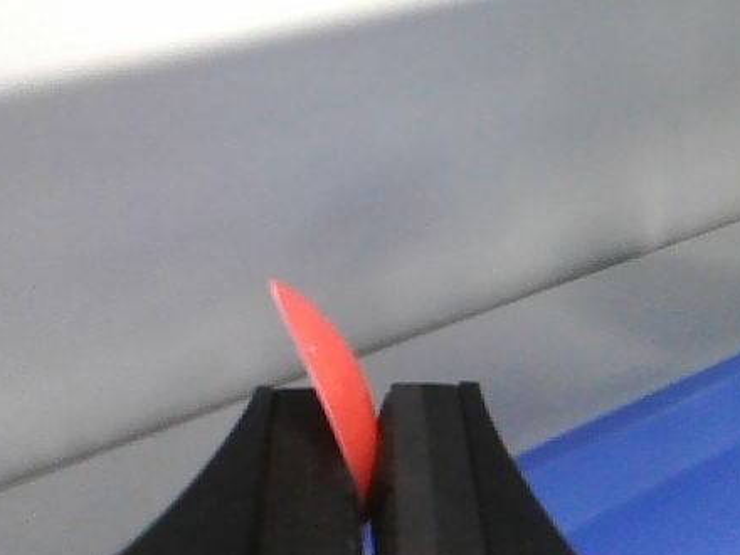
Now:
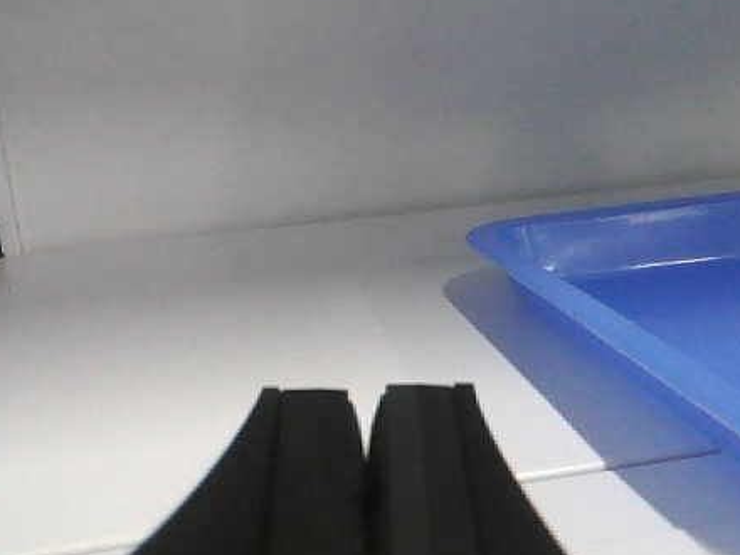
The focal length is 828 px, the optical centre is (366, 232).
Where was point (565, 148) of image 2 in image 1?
[334, 308]
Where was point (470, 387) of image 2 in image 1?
on the gripper
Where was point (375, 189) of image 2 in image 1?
[122, 405]
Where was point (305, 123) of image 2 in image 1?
[16, 359]
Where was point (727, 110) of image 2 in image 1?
[495, 231]
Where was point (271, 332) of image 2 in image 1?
out of view
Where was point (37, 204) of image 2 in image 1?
out of view
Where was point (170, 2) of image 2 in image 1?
out of view
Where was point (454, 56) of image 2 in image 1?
[191, 243]
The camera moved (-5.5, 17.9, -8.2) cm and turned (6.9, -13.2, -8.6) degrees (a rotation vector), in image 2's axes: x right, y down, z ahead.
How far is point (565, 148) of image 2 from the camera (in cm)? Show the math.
Same point in image 1: (334, 308)
Lens distortion: small
Corrected for the turn = (334, 308) rotated by (-6.9, 13.2, 8.6) degrees = (508, 421)
Disparity in y = 421 - 148 = 273 px
Pixels from centre = 421 - 232 = 189 px
Depth = (focal length * move down - pixels from centre * move ahead) / disparity = (828 * 17.9 - 189 * (-8.2)) / 273 = (14821.2 - (-1549.8)) / 273 = 16371 / 273 = 60.0 cm
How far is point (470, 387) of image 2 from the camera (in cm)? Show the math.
Same point in image 1: it moves with the camera, so can't triangulate
Depth: about 11.2 cm
